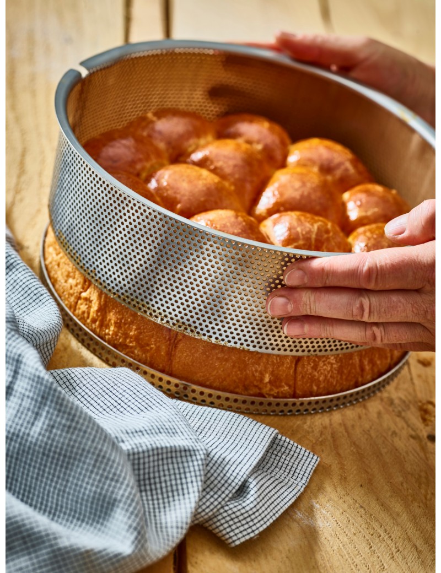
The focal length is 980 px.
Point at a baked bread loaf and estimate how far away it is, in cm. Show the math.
Location: (204, 353)
Edges: (55, 290), (374, 378)
Apparent span = √((374 - 55)² + (378 - 290)²) = 331 px
True span ≈ 21.6 cm
Depth = focal length × true span / apparent span = 980 × 21.6 / 331 = 64.0 cm
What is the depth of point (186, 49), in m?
0.795
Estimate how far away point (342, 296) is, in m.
0.592
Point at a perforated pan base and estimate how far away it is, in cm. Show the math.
Location: (212, 395)
Edges: (66, 326), (372, 395)
Apparent span = √((372 - 66)² + (395 - 326)²) = 314 px
True span ≈ 20.7 cm
Depth = focal length × true span / apparent span = 980 × 20.7 / 314 = 64.6 cm
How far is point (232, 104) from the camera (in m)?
0.847
